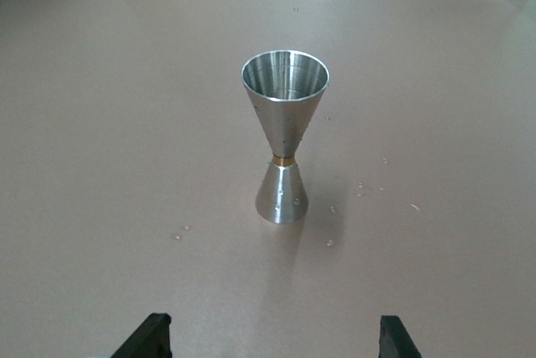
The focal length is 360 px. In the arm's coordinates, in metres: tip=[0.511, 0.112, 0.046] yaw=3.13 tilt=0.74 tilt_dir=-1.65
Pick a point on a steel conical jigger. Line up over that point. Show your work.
Steel conical jigger: pixel (286, 82)
Where the gripper would land: (277, 349)
Gap right in the image ≈ 0.004 m
Gap up in the image ≈ 0.126 m
Image right, in the arm's axes = (cos(yaw), sin(yaw)) = (cos(3.13), sin(3.13)) = (-1.000, 0.012)
Image up, in the arm's axes = (-sin(yaw), cos(yaw)) = (-0.012, -1.000)
Move = gap right · image right + gap up · image up = 0.004 · (-1.000, 0.012) + 0.126 · (-0.012, -1.000) = (-0.006, -0.126) m
Target = tip + move = (0.511, 0.112) + (-0.006, -0.126) = (0.505, -0.014) m
Distance to move = √((-0.006)² + (-0.126)²) = 0.126 m
Lined up to begin with (within 0.02 m)? 0.126 ≥ 0.02, so no
